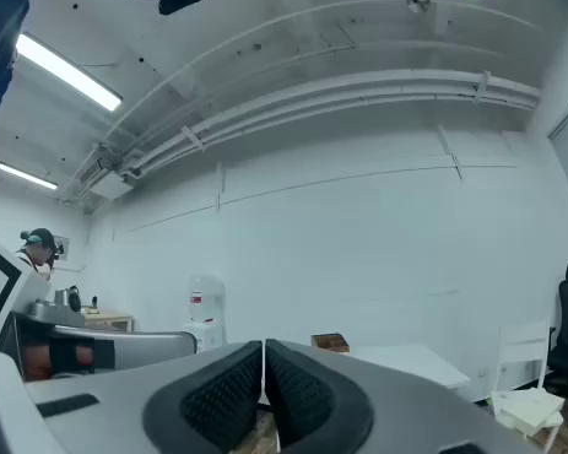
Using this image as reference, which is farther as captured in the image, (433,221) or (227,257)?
(227,257)

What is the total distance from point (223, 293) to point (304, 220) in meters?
1.073

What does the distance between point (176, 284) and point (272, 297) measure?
1.257 m

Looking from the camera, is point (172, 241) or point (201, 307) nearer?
point (201, 307)

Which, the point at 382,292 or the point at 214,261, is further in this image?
the point at 214,261

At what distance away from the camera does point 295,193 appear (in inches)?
70.26

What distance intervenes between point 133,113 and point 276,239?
9.078 feet

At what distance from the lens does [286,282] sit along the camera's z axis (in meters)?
1.564

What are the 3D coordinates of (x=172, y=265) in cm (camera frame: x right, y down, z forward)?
(-138.7, 46.4, 202.9)

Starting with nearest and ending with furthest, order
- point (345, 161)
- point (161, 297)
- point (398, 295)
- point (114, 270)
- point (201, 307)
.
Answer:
1. point (398, 295)
2. point (201, 307)
3. point (345, 161)
4. point (161, 297)
5. point (114, 270)

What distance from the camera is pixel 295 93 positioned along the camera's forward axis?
143.5 cm

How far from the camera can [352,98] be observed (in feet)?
4.879

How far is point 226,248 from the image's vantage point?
185.1cm

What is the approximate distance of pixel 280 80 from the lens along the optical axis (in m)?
1.933

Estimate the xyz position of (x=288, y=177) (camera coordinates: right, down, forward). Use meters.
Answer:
(0.053, -0.500, 1.859)

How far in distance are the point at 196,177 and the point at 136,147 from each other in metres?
1.043

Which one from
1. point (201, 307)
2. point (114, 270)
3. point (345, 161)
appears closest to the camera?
point (201, 307)

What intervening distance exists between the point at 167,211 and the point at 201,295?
1479 mm

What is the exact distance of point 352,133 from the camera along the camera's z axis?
1789 mm

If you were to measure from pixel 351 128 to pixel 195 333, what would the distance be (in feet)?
8.193

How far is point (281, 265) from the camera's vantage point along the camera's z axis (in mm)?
1622

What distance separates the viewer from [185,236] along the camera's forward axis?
6.831 ft

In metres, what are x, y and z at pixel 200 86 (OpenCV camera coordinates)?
(-0.997, -1.811, 1.944)
